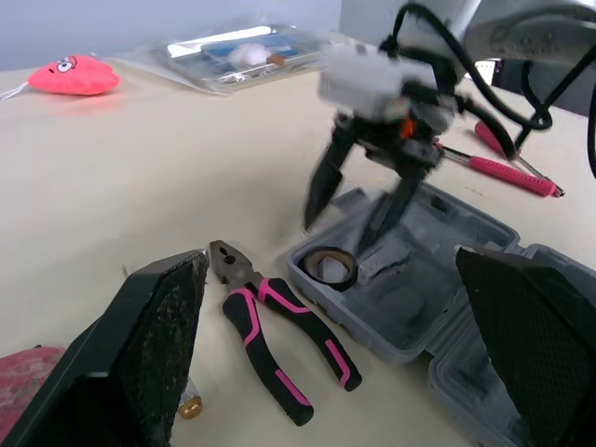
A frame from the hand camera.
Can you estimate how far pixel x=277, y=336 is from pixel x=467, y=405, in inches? 4.6in
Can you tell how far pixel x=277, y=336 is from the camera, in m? 0.241m
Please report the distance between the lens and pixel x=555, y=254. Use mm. 313mm
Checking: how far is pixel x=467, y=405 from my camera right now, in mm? 199mm
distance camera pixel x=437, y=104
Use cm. 19.3cm
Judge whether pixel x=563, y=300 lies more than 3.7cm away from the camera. Yes
